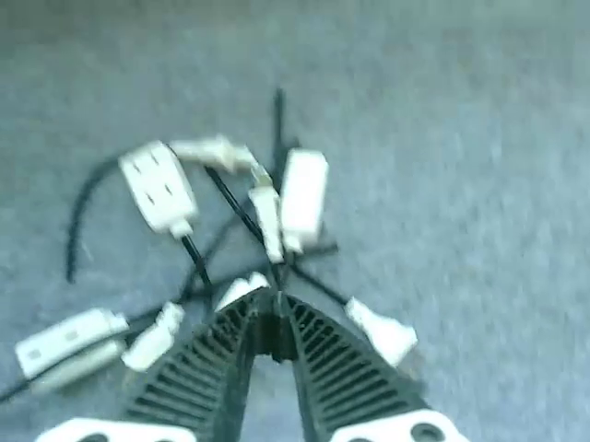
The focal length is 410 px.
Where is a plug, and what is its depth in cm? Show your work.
Location: (392, 338)
Edge pixels: (352, 297), (408, 353)
Apparent span = √((408 − 352)² + (353 − 297)²) = 79 px
Real span ≈ 4.5 cm
Depth = focal length × real span ÷ apparent span = 410 × 4.5 ÷ 79 = 23.4 cm
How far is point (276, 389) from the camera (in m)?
0.247
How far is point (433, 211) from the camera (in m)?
0.265
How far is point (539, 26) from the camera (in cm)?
29.4
